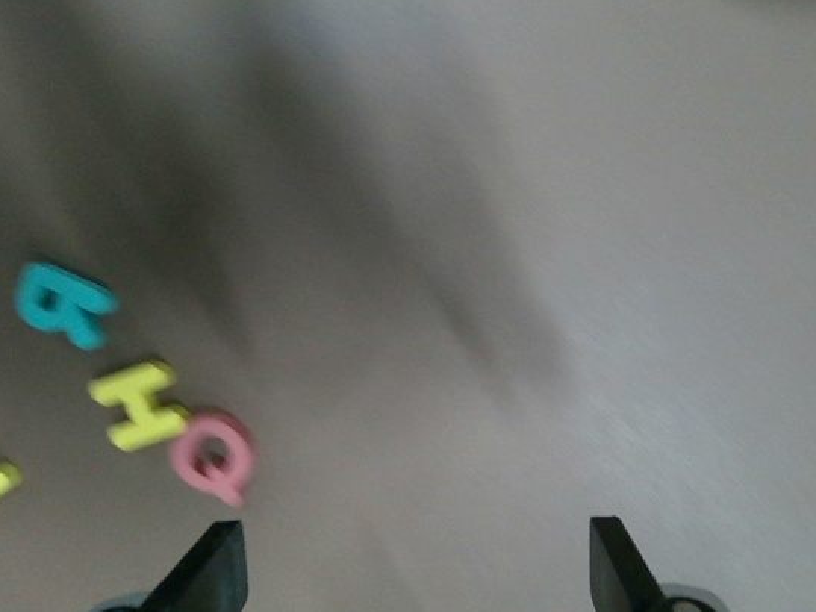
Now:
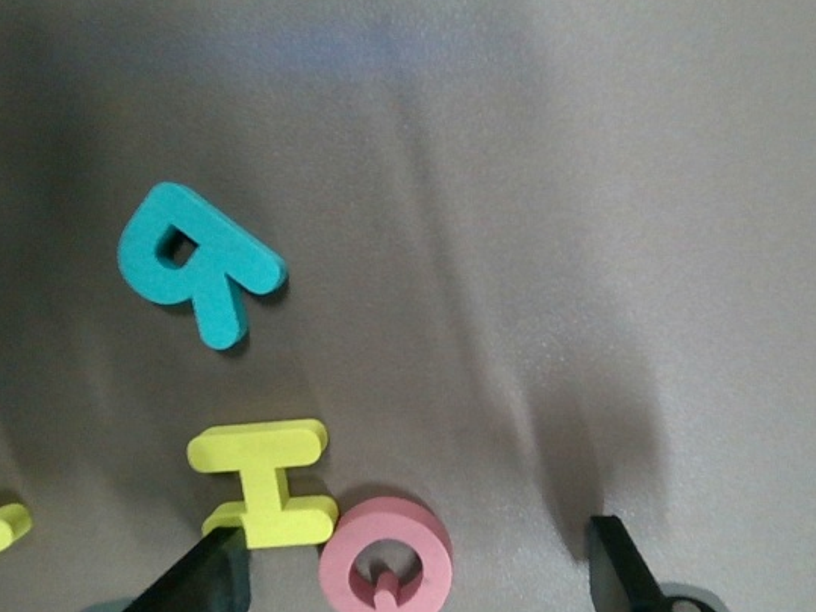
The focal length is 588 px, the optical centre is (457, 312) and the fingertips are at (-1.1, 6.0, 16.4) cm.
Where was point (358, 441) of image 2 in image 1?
[191, 376]
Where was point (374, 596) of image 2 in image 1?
[206, 469]
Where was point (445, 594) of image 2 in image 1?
[250, 467]
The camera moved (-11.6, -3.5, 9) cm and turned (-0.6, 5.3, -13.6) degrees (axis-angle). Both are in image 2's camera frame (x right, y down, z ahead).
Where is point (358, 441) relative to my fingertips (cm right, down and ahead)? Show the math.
Match in image 1: (191, 376)
Lens distortion: small
With the camera's turn undone = (191, 376) rotated by (0.6, -5.3, 13.6) degrees = (116, 299)
Shift in x = 116 - 358 = -242 px
Pixels from centre = 116 - 457 = -341 px
Depth = (focal length * move right - pixels from centre * move ahead) / shift = (588 * (-11.6) - (-341) * 9) / (-242) = (-6820.8 - (-3069)) / (-242) = -3751.8 / (-242) = 15.5 cm
Right of the camera = (x - centre x) * depth / focal length = (358 - 457) * 15.5 / 588 = -2.6 cm
Down from the camera = (y - centre y) * depth / focal length = (441 - 312) * 15.5 / 588 = 3.4 cm
Offset = (right, down, depth) - fingertips = (-2.6, 3.4, 15.5) - (-1.1, 6.0, 16.4) = (-1.5, -2.6, -0.9) cm
Between the fingers? no
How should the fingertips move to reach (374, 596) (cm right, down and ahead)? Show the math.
Match in image 1: (206, 469)
Lens distortion: small
With the camera's turn undone = (206, 469) rotated by (0.6, -5.3, 13.6) degrees = (109, 397)
Shift in x = 109 - 374 = -265 px
Pixels from centre = 109 - 457 = -348 px
Depth = (focal length * move right - pixels from centre * move ahead) / shift = (588 * (-11.6) - (-348) * 9) / (-265) = (-6820.8 - (-3132)) / (-265) = -3688.8 / (-265) = 13.9 cm
Right of the camera = (x - centre x) * depth / focal length = (374 - 457) * 13.9 / 588 = -2.0 cm
Down from the camera = (y - centre y) * depth / focal length = (596 - 312) * 13.9 / 588 = 6.7 cm
Offset = (right, down, depth) - fingertips = (-2.0, 6.7, 13.9) - (-1.1, 6.0, 16.4) = (-0.9, 0.7, -2.5) cm
Between the fingers? maybe
